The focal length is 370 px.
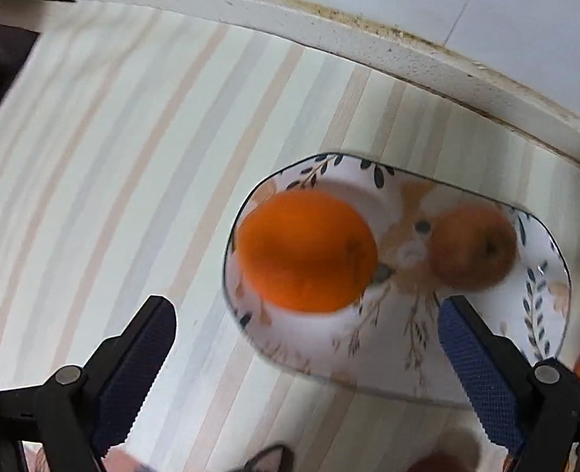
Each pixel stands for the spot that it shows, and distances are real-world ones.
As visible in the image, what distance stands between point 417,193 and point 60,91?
13.66 inches

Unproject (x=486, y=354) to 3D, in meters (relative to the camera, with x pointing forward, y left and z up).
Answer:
(0.076, -0.047, -0.030)

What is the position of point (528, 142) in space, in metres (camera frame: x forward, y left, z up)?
(0.275, -0.221, 0.081)

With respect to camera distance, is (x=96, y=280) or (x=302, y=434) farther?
(x=96, y=280)

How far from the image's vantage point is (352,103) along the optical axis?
0.931 feet

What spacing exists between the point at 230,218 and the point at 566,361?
0.319 m

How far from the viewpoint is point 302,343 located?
0.787 ft

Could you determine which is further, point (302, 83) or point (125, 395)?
point (302, 83)

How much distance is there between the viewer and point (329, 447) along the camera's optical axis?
23.9 centimetres

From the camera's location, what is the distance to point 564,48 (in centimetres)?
17.9

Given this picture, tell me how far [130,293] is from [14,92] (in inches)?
10.72

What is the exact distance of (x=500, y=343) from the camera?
8.0 cm

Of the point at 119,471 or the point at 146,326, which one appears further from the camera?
the point at 119,471

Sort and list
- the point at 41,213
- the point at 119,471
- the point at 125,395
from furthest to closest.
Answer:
the point at 41,213, the point at 119,471, the point at 125,395

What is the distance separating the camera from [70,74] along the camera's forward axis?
295mm

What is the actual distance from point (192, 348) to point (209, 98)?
202mm

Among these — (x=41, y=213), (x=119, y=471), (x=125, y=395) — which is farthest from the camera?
(x=41, y=213)

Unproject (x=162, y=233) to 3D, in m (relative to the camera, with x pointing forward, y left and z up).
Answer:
(0.268, 0.098, 0.000)

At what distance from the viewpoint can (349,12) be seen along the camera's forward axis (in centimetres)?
24.9

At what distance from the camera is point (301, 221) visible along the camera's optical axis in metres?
0.189

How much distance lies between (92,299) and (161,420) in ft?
0.359

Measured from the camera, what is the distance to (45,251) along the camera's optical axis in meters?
0.266

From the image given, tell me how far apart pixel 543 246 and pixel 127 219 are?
1.092ft
